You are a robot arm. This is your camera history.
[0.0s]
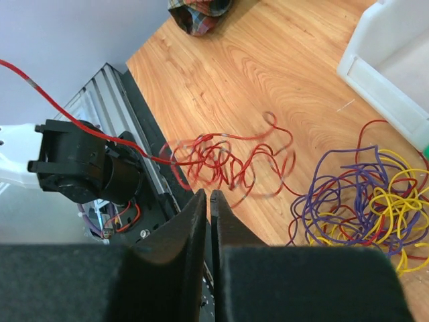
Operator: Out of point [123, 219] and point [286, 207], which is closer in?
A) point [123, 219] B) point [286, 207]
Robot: B
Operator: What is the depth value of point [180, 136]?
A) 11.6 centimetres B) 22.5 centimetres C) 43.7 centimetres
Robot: C
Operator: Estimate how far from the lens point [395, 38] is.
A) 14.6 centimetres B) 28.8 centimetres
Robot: B
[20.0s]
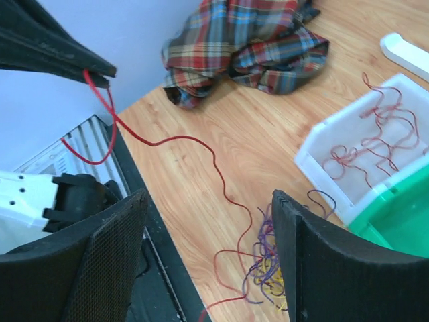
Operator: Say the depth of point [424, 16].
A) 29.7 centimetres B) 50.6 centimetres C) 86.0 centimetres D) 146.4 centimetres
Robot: B
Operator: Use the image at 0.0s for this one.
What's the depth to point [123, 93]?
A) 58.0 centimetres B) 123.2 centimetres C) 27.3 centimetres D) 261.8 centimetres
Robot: A
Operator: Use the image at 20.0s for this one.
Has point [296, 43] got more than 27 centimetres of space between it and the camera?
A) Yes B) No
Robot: A
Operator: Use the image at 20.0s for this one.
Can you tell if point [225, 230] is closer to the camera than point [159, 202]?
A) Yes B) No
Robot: A
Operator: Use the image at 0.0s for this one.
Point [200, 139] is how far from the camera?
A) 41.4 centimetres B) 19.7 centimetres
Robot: A
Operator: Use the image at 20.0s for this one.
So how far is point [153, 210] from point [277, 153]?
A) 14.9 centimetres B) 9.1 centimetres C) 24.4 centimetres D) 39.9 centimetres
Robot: C
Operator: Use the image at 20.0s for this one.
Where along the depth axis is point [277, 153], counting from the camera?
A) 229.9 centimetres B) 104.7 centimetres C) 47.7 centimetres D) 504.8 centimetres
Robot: C
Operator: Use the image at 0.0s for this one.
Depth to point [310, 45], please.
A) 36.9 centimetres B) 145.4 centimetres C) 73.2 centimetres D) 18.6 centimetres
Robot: A
